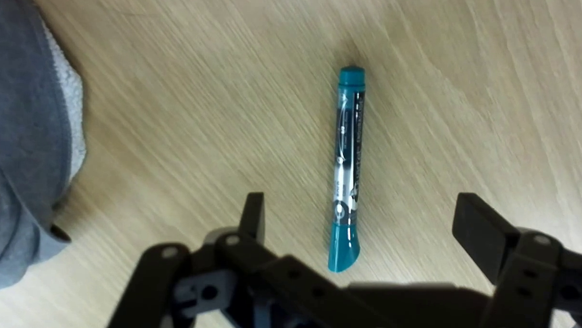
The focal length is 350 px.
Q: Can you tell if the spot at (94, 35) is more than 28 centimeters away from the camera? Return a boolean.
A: false
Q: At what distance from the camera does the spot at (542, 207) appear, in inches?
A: About 9.0 inches from the camera.
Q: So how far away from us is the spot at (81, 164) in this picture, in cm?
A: Close to 23.7 centimeters.
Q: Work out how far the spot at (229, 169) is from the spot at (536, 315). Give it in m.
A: Approximately 0.185 meters.
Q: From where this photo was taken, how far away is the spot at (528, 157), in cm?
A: Around 21.7 centimeters.
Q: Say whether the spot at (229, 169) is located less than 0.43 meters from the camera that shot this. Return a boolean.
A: true
